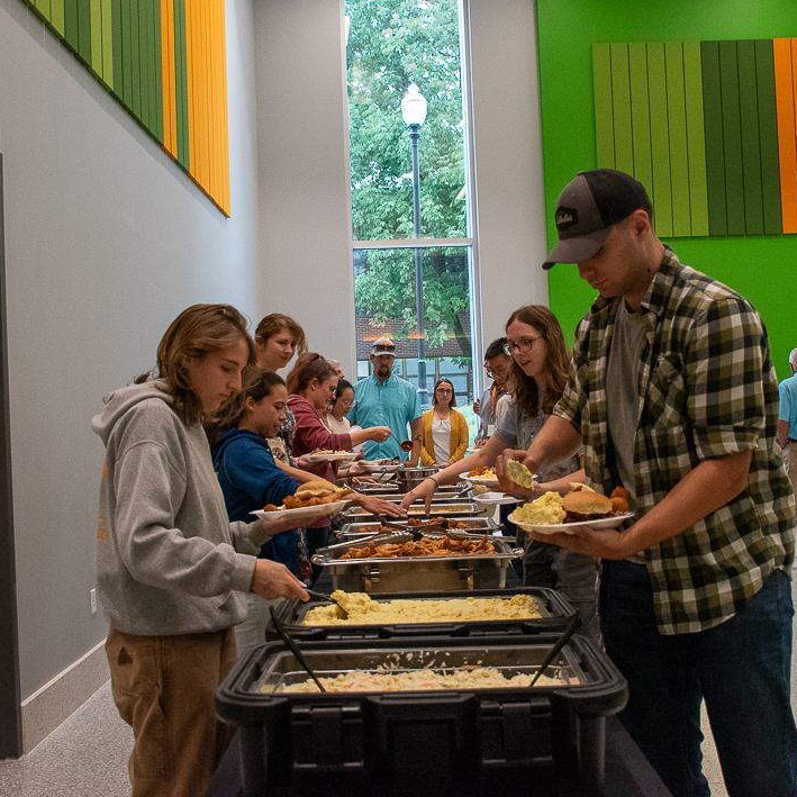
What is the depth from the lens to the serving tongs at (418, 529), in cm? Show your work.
Edge pixels: (380, 525), (449, 526)
True size parallel to the image plane: about 22.7 cm
Size in the image = sqrt((449 - 380)^2 + (526 - 525)^2) = 69 px
Focal length: about 870 px
Depth = focal length * true size / size in the image = 870 * 22.7 / 69 = 286.2 cm
